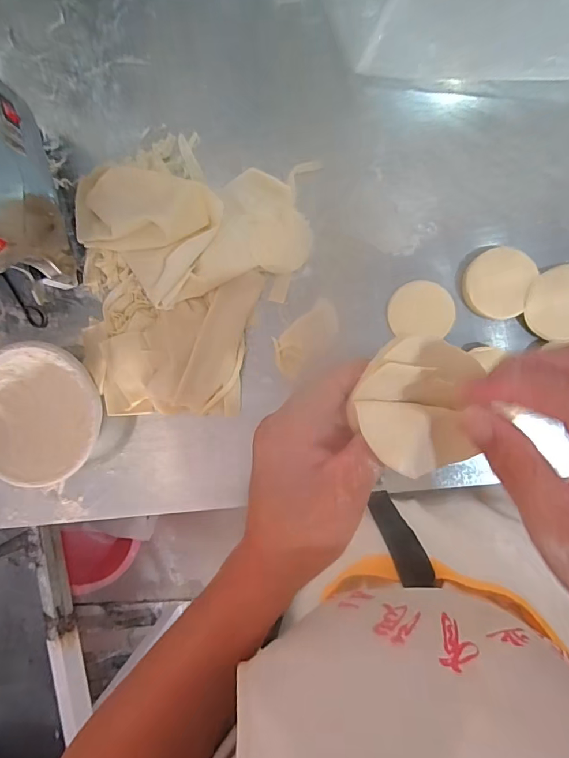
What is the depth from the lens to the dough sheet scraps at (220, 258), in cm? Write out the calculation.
Edge pixels: (195, 135), (195, 414)
True size parallel to the image plane ≈ 37.0 cm
Apparent size = 414 - 135 = 279 px
Focal length ≈ 440 px
Distance from the camera = focal length × true size / apparent size = 440 × 37.0 / 279 = 58.4 cm
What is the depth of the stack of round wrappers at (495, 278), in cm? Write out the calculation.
Edge pixels: (462, 274), (538, 274)
True size parallel to the image plane ≈ 9.6 cm
Apparent size = 538 - 462 = 76 px
Distance from the camera = focal length × true size / apparent size = 440 × 9.6 / 76 = 55.6 cm
